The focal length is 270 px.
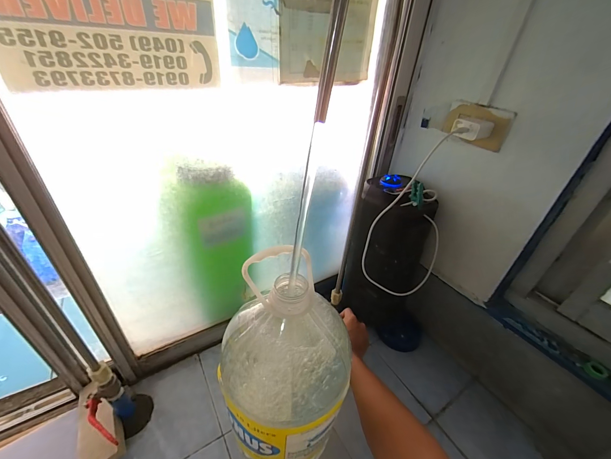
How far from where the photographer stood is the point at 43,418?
1.815 feet

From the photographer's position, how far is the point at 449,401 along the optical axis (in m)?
0.622

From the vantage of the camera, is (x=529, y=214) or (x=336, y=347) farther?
(x=529, y=214)

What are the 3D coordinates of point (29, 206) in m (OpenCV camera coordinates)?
(-0.360, -0.030, 0.353)

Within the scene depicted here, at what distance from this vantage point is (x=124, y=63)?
1.213 ft

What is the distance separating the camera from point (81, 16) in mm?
329

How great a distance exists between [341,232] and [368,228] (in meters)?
0.172

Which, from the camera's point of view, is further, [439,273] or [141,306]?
[439,273]

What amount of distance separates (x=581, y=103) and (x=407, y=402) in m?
0.643

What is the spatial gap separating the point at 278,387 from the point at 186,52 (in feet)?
1.561

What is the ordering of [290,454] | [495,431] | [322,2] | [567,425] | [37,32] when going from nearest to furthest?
[37,32], [290,454], [322,2], [567,425], [495,431]

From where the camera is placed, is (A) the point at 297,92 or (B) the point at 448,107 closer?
(A) the point at 297,92

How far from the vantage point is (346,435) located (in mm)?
555

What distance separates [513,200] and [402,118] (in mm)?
296

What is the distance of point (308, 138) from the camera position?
53.8 cm

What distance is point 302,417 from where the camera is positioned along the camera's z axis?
0.334 metres

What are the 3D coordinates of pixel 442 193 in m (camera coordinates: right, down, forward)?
(0.311, -0.081, 0.613)

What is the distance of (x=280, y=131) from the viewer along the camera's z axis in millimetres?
524

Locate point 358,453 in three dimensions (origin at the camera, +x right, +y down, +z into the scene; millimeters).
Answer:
(103, 440, 533)

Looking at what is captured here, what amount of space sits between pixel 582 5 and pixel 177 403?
3.184 feet

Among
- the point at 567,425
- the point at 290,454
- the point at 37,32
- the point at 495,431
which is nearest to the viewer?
the point at 37,32

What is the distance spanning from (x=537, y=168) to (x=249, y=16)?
0.533 m

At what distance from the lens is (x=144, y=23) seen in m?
0.360
